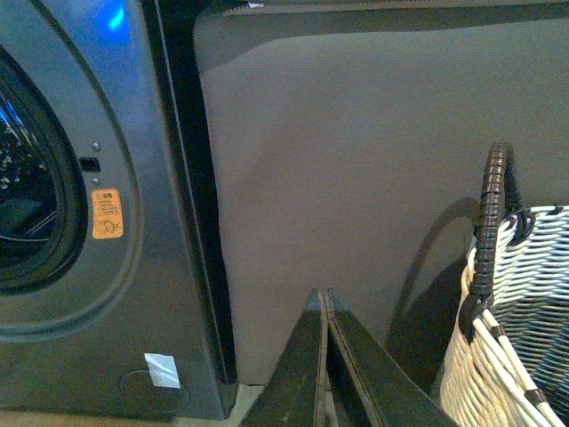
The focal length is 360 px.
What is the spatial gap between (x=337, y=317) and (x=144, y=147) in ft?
0.96

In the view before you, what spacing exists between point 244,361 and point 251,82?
1.303 feet

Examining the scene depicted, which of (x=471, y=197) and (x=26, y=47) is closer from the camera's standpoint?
(x=26, y=47)

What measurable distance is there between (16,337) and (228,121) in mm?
431

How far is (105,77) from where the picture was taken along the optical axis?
295 mm

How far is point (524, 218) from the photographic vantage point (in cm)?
30.3

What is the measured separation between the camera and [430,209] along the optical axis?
1.164ft

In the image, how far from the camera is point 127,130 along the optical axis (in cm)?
31.8

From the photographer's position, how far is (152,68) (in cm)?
29.1

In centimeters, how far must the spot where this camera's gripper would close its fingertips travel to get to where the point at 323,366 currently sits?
3.3

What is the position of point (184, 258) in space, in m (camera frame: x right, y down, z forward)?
(-0.111, 0.045, 0.393)

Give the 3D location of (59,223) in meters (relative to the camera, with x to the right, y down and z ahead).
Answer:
(-0.247, 0.006, 0.384)

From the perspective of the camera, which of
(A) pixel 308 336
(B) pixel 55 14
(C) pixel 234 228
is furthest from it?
(C) pixel 234 228

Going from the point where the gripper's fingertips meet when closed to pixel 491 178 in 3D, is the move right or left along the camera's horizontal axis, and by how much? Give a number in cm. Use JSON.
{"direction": "right", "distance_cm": 11.8}

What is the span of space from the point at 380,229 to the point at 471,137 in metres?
0.12

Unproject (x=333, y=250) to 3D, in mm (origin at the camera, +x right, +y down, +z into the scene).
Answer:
(54, 36, 393)

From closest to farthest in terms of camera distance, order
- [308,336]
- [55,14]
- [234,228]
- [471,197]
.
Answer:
[308,336], [55,14], [471,197], [234,228]

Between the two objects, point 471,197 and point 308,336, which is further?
point 471,197

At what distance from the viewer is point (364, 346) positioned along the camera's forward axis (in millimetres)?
73

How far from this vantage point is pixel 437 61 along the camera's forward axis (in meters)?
0.28

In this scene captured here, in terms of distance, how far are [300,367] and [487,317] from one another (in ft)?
0.57

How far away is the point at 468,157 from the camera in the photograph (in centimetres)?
32.4

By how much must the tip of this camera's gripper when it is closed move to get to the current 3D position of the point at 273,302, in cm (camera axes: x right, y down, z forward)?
(-2.2, 8.5, 34.9)

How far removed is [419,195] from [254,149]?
0.17 m

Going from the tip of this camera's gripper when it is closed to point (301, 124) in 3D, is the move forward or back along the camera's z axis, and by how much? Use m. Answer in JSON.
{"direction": "forward", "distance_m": 0.222}

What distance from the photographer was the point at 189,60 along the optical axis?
0.32 m

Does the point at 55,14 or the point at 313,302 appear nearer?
the point at 313,302
